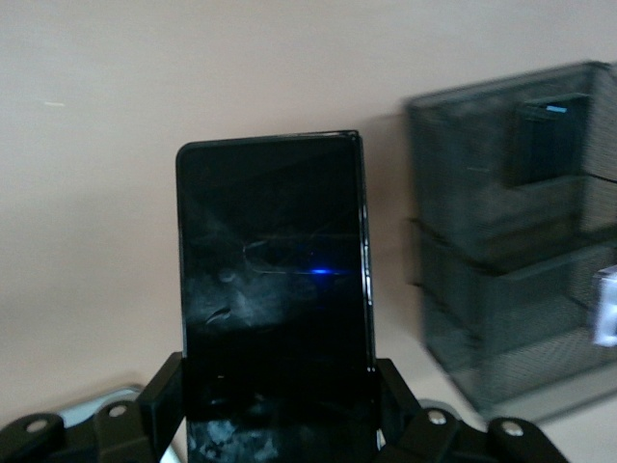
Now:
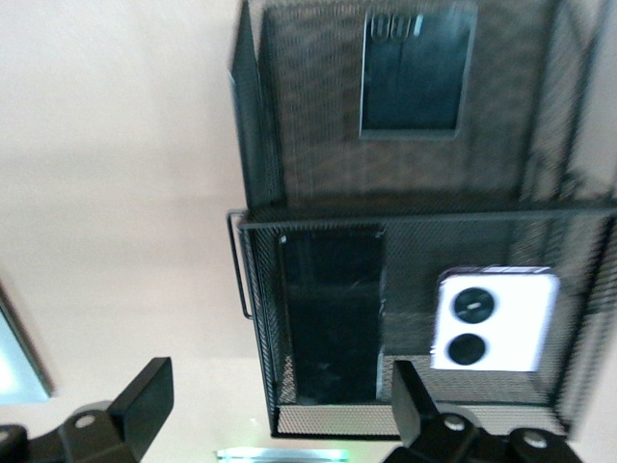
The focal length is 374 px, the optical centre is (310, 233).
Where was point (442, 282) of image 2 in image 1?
[602, 279]
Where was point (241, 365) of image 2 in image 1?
hidden
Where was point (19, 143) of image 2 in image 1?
hidden
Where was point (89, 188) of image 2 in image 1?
hidden
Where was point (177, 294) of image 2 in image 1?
hidden
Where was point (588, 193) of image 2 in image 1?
out of view
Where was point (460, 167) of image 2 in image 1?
[542, 193]
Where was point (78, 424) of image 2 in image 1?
on the gripper
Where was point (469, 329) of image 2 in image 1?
out of view
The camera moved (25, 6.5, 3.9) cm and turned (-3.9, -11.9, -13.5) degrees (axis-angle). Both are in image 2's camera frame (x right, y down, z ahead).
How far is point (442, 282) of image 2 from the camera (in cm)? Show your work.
Match in image 1: (602, 279)
Lens distortion: small
Corrected for the turn = (602, 279) rotated by (3.9, 11.9, 13.5) degrees = (726, 351)
Shift in x = 726 - 442 = 284 px
Pixels from centre = 726 - 310 = 416 px
Depth = (focal length * move right - pixels from centre * move ahead) / shift = (374 * 25 - 416 * 3.9) / 284 = (9350 - 1622.4) / 284 = 7727.6 / 284 = 27.2 cm
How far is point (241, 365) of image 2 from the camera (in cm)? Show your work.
Match in image 1: hidden, so can't triangulate
Depth by eye: about 48.8 cm
